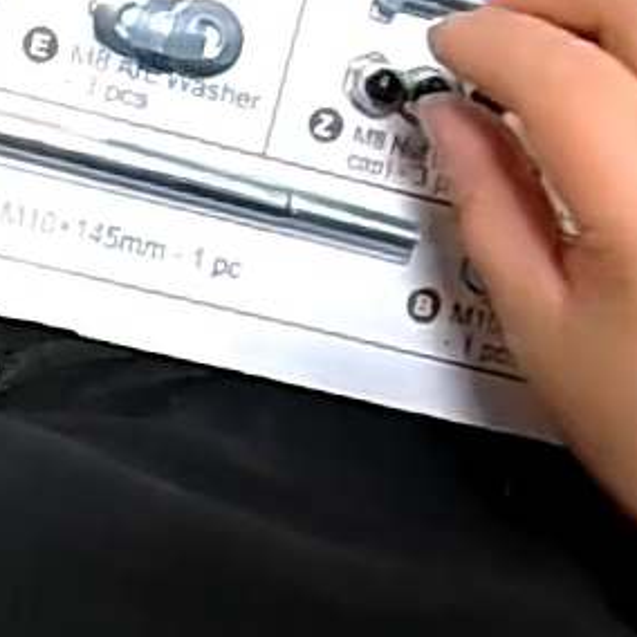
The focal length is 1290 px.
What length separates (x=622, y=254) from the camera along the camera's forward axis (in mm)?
236

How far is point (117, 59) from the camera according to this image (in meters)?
0.309

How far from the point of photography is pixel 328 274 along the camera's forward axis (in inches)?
12.96

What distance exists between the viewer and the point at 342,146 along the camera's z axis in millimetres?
323

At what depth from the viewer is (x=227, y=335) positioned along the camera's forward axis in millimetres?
329

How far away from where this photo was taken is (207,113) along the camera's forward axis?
315 mm

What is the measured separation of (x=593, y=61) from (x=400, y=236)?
9.6 cm

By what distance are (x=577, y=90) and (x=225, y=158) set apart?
0.348 ft

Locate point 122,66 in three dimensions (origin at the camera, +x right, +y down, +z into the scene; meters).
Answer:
(-0.048, -0.062, 0.309)

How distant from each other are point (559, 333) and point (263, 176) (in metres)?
0.093

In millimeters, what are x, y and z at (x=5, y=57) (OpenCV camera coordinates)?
(-76, -63, 304)

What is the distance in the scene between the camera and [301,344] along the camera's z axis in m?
0.333

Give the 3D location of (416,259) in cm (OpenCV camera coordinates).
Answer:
(2.5, -1.6, 33.1)

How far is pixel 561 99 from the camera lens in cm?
24.1

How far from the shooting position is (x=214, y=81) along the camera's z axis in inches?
12.33
